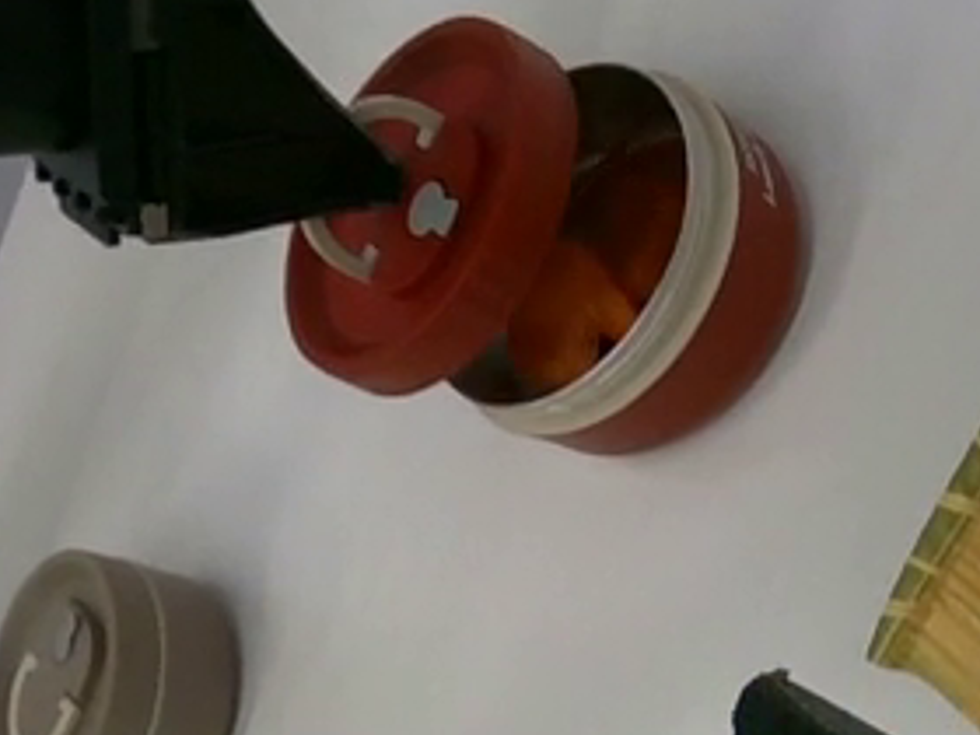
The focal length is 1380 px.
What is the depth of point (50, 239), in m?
0.843
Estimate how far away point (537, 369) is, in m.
0.413
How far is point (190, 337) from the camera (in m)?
0.681
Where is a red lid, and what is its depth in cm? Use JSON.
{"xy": [397, 292], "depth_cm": 39.9}
